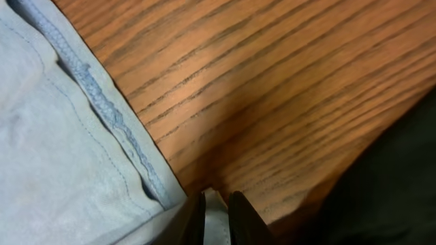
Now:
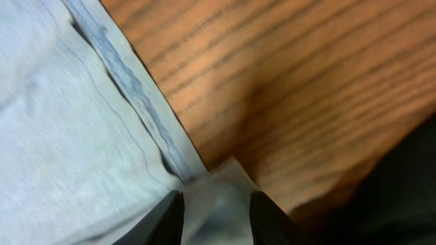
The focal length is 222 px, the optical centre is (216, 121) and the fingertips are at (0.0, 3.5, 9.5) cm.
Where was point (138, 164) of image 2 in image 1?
[120, 190]
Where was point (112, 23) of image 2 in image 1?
[95, 60]
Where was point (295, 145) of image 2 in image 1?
[264, 168]
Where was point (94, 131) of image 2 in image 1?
[76, 159]
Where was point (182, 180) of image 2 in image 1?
[163, 205]
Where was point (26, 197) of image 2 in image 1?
[5, 228]
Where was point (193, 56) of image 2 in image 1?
[170, 89]
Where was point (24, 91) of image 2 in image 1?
[8, 124]
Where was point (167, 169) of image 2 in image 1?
[148, 195]
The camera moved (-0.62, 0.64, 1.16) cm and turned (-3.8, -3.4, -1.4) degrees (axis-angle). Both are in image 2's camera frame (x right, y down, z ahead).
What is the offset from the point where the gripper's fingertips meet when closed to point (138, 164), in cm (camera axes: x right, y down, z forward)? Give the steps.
Same point in image 1: (120, 190)
Lens distortion: small
Corrected for the turn = (120, 190) rotated by (3.8, 3.4, 1.4) degrees = (135, 171)
Parallax in y = 171 - 164 = 7 px, too small to triangulate
Estimated depth ~ 12.1 cm
Right of the camera = (x - centre x) * depth / focal length = (138 - 216) * 12.1 / 222 = -4.3 cm
Down from the camera = (y - centre y) * depth / focal length = (164 - 121) * 12.1 / 222 = 2.3 cm
Offset = (right, down, depth) - fingertips = (-4.3, 2.3, 12.1) - (0.0, 3.5, 9.5) = (-4.3, -1.2, 2.6) cm
Would closing now pinch that exact spot? no
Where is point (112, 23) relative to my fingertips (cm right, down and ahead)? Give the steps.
Same point in image 1: (95, 60)
Lens distortion: small
Corrected for the turn = (95, 60) rotated by (3.8, 3.4, 1.4) degrees = (111, 43)
Parallax in y = 43 - 23 = 20 px
Pixels from centre = 43 - 121 = -78 px
Depth = (focal length * move down - pixels from centre * move ahead) / parallax = (222 * 0.64 - (-78) * 1.16) / 20 = (142.08 - (-90.48)) / 20 = 232.56 / 20 = 11.6 cm
Right of the camera = (x - centre x) * depth / focal length = (112 - 216) * 11.6 / 222 = -5.4 cm
Down from the camera = (y - centre y) * depth / focal length = (23 - 121) * 11.6 / 222 = -5.1 cm
Offset = (right, down, depth) - fingertips = (-5.4, -5.1, 11.6) - (0.0, 3.5, 9.5) = (-5.4, -8.6, 2.1) cm
Would closing now pinch that exact spot? no
